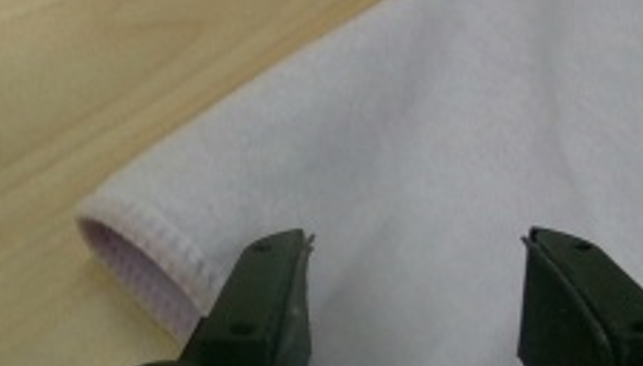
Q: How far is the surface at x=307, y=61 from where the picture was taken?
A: 146 millimeters
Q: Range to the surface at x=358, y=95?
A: 150 millimeters
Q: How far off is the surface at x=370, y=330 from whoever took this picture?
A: 110 millimeters
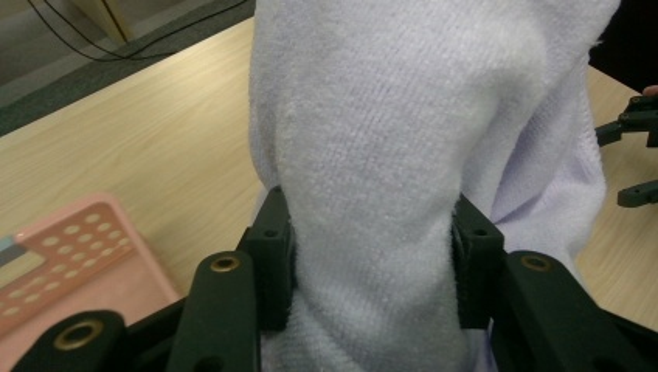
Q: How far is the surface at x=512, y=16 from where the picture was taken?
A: 70 millimeters
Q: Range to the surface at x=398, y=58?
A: 68 millimeters
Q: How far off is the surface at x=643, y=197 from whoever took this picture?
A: 283 millimeters
